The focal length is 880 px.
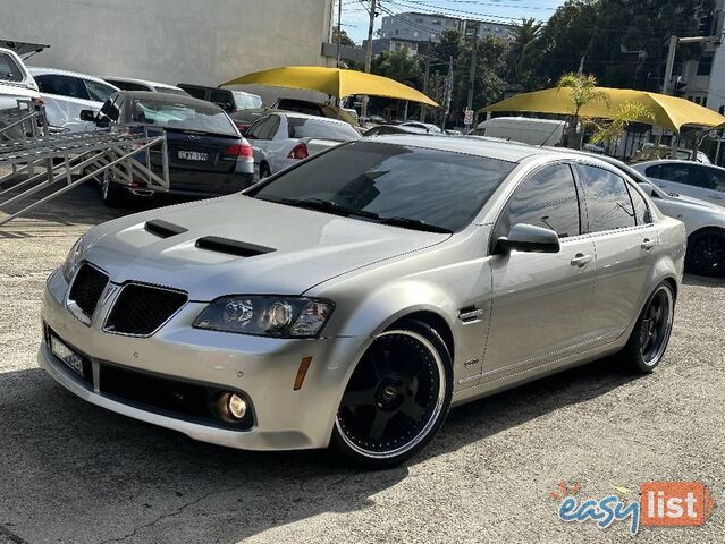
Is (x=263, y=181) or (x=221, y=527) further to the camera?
(x=263, y=181)

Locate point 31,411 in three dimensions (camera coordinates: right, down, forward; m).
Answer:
(-1.61, 0.68, 4.29)

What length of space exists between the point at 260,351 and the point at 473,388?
55.5 inches

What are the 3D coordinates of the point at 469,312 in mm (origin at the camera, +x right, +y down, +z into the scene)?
(524, 198, 4316)

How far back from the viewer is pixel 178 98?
11898mm

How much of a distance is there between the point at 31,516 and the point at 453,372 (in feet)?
6.53

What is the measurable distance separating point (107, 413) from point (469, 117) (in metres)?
44.5

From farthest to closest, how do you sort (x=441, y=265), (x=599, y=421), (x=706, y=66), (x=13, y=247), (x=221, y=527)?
(x=706, y=66) > (x=13, y=247) > (x=599, y=421) > (x=441, y=265) > (x=221, y=527)

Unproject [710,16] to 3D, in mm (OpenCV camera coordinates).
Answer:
(11706, -8598, 29547)

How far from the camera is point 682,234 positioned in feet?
21.7

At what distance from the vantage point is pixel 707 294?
34.4ft

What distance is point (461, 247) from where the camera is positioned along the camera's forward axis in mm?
4395

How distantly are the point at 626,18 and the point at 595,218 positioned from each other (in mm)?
62000

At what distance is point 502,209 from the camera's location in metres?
4.73

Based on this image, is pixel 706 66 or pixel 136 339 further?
pixel 706 66

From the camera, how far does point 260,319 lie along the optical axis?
365 cm

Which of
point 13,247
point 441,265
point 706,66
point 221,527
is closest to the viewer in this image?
point 221,527

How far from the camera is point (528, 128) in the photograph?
28.7 meters

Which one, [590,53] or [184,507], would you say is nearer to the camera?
[184,507]

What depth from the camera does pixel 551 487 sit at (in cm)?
413

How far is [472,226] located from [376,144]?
4.04ft

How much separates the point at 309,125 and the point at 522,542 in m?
11.5

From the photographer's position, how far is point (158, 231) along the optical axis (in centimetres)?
428
